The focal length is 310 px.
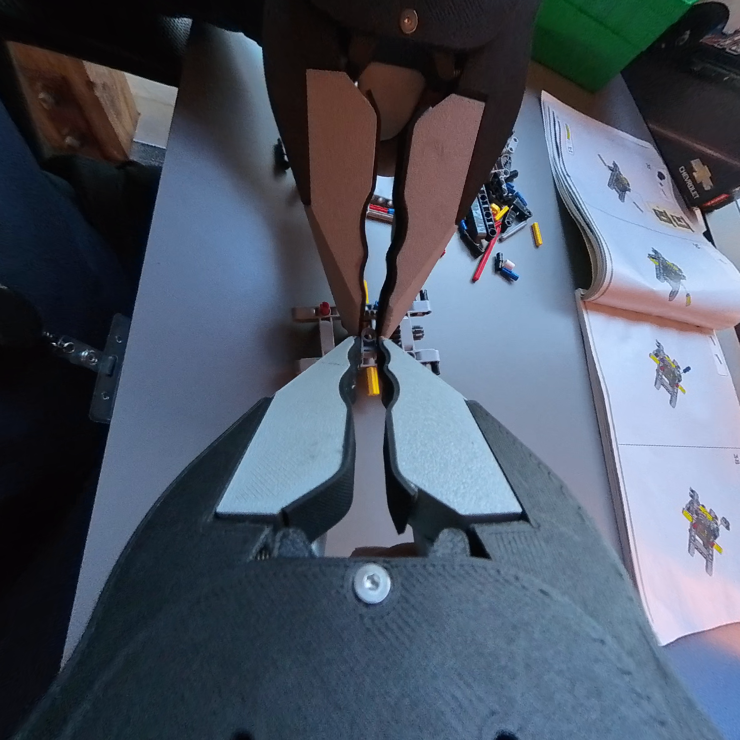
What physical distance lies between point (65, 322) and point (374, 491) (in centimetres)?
20.4

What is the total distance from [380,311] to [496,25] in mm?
102

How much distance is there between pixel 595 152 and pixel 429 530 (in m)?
0.471

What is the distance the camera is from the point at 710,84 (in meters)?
0.361

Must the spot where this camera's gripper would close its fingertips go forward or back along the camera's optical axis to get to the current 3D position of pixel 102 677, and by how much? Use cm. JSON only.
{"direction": "back", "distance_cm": 11.0}

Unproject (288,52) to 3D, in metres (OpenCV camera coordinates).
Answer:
(-0.027, -0.103, 0.101)

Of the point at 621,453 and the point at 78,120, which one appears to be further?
the point at 78,120

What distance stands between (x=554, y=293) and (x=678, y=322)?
156 mm

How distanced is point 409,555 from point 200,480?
15.0cm

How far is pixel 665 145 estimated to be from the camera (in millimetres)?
404

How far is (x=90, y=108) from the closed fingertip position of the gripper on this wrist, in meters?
1.074

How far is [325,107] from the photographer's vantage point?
10.8 centimetres

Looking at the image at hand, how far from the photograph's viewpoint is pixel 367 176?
0.387ft

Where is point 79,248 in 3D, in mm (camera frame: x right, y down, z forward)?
(-187, -78, 200)

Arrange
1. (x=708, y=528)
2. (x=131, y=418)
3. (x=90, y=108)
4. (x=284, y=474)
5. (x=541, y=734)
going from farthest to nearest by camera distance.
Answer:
(x=90, y=108) → (x=708, y=528) → (x=131, y=418) → (x=284, y=474) → (x=541, y=734)

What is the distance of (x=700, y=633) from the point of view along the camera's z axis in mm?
232

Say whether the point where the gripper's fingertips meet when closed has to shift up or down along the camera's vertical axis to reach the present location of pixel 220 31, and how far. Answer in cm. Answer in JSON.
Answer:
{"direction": "up", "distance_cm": 24.1}

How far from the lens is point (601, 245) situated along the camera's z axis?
26.7 cm

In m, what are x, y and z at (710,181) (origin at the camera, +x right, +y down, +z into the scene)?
(0.410, -0.227, 0.374)

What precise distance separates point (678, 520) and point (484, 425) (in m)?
0.290

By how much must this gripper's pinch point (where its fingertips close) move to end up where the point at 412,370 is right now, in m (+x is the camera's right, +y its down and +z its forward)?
(0.015, 0.014, -0.043)

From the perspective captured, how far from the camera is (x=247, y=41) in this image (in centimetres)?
24.0

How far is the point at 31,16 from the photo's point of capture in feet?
0.656

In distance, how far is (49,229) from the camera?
17.9 cm

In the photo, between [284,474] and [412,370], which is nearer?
[284,474]

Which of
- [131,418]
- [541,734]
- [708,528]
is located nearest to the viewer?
[541,734]
